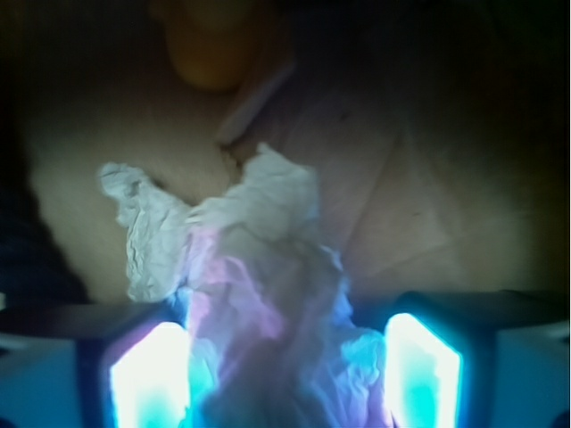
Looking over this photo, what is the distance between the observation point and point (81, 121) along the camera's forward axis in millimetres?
88

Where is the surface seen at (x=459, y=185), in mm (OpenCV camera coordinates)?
(55, -9, 83)

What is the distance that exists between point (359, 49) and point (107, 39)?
0.076m

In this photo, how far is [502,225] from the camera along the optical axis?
0.084m

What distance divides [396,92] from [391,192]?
2.9cm

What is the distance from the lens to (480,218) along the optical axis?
84mm

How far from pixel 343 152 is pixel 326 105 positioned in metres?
0.014

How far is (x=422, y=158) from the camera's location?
0.084 metres

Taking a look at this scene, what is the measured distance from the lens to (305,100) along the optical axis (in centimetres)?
8.4

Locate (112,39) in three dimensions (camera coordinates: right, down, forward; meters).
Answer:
(-0.048, -0.054, 0.085)

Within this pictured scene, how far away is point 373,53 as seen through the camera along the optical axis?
0.275 feet

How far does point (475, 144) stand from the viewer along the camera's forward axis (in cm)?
8.2

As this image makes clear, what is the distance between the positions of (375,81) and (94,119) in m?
0.086

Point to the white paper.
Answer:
(260,295)

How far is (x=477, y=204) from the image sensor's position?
0.084 metres
